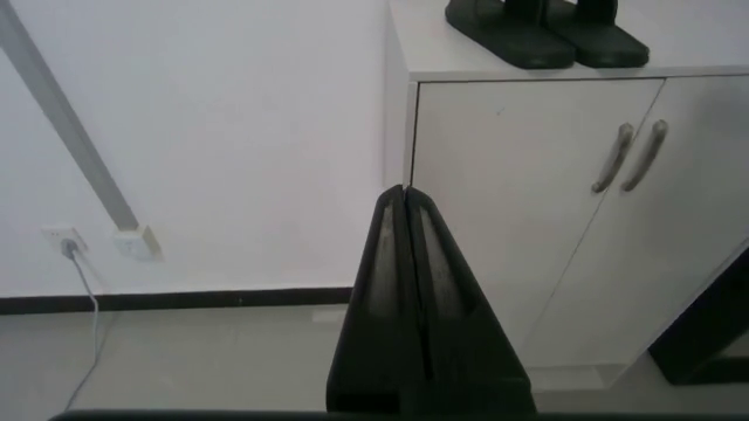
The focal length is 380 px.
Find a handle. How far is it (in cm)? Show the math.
Position in the image: (659, 132)
Endpoints: (628, 190), (664, 122)
Span in the image = sqrt((664 - 628)**2 + (190 - 122)**2) = 77 px
True span ~ 8.6 cm
Distance = focal length * true span / span in the image = 380 * 8.6 / 77 = 42.4 cm
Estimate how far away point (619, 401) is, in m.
0.883
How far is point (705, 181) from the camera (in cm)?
46.4
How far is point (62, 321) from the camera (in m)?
0.992
